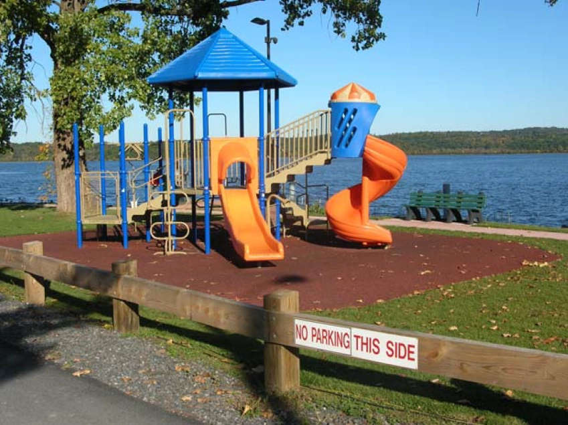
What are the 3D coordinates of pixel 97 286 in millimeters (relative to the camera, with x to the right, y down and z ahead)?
(-2094, 833, 7395)

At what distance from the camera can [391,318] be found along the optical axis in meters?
8.13

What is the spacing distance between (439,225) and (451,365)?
1494 centimetres

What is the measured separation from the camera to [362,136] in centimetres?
1462

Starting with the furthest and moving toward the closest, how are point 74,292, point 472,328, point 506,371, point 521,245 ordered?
point 521,245, point 74,292, point 472,328, point 506,371

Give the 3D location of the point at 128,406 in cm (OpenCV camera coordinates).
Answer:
(-120, 150, 511)

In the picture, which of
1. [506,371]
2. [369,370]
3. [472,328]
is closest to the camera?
[506,371]

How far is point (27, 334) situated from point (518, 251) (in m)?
9.93

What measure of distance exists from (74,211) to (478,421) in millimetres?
20777

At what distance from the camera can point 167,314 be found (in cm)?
833

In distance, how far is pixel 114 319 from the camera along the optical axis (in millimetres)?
7363

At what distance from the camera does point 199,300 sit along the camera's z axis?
6043 millimetres

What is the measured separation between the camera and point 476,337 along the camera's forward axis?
23.2ft

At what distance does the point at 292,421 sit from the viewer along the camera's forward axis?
15.7 feet

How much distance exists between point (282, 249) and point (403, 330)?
7381mm

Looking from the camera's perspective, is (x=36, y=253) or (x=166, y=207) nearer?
(x=36, y=253)

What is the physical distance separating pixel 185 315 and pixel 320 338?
1718 mm

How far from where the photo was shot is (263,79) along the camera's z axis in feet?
48.0

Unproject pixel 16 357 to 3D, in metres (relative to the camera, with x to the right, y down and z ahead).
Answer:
(-2.61, 1.41, 6.44)

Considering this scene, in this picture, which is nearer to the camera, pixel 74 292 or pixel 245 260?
pixel 74 292

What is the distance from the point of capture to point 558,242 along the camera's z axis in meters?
14.9

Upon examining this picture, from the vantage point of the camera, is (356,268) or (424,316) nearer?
(424,316)

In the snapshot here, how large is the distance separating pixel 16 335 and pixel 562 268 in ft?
29.3
